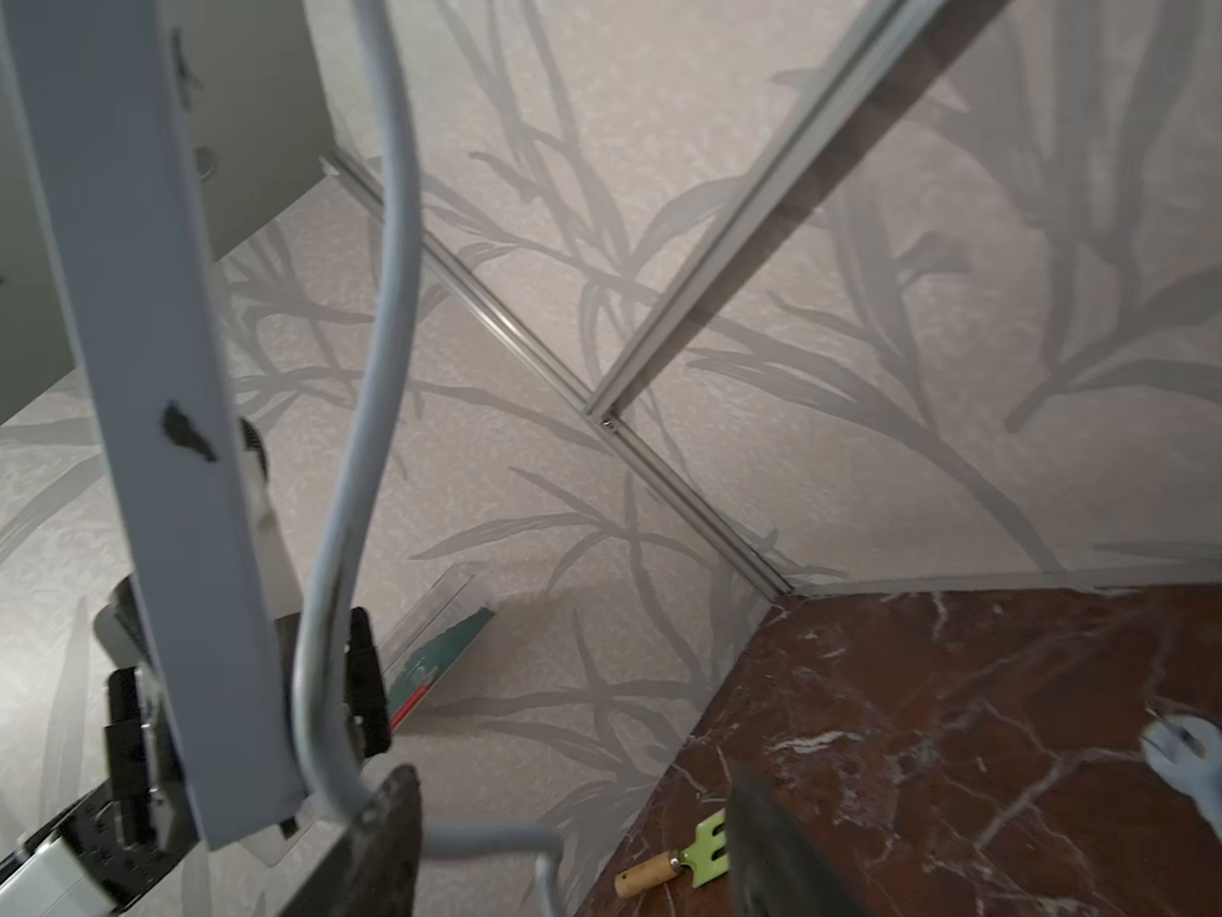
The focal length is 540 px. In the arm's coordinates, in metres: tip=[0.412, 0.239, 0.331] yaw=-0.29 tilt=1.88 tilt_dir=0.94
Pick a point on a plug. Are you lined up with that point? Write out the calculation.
Plug: pixel (1192, 753)
Where the gripper would land if it went straight down: (571, 786)
Gap right in the picture ≈ 0.169 m
Gap up in the picture ≈ 0.193 m
Picture right, in the arm's axes = (cos(yaw), sin(yaw)) = (cos(-0.29), sin(-0.29)) = (0.958, -0.286)
Picture up, in the arm's axes = (-sin(yaw), cos(yaw)) = (0.286, 0.958)
Move = gap right × picture right + gap up × picture up = 0.169 × (0.958, -0.286) + 0.193 × (0.286, 0.958) = (0.217, 0.137) m
Goal = tip + move = (0.412, 0.239) + (0.217, 0.137) = (0.629, 0.376) m
Length of the move = √(0.217² + 0.137²) = 0.257 m
Lined up (within 0.02 m)? 0.257 ≥ 0.02, so no
